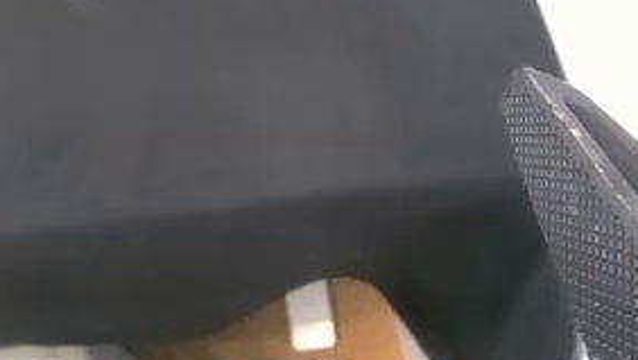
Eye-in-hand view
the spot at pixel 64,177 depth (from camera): 42.6 centimeters
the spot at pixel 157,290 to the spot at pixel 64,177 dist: 9.3 centimeters
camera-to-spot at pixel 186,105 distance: 44.6 centimeters
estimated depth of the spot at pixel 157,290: 46.0 centimeters
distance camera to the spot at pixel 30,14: 46.4 centimeters
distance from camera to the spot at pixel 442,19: 47.6 centimeters
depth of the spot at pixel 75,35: 46.0 centimeters
